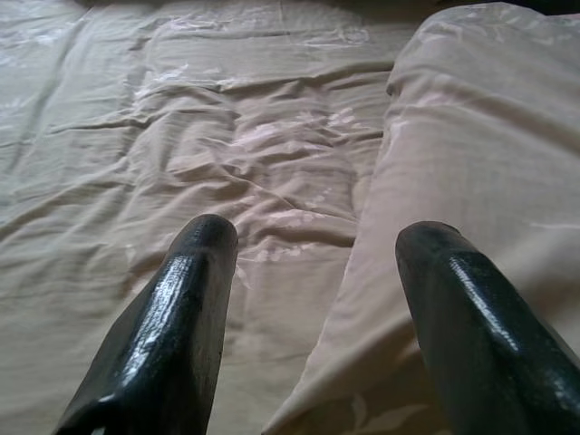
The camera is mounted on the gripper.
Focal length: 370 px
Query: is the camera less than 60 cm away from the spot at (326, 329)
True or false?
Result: True.
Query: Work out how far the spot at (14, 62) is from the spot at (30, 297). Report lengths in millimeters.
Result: Around 527 mm.
